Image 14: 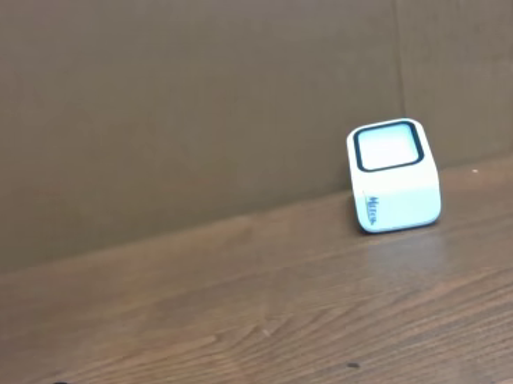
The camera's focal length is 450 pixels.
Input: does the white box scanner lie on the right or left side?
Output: right
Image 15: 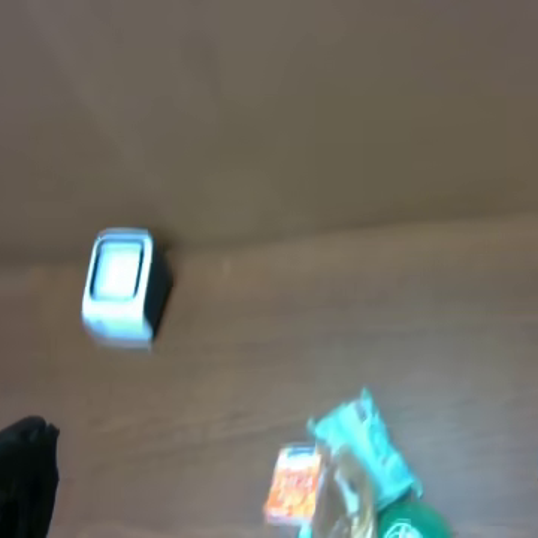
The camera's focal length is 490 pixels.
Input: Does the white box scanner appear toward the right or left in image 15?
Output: left
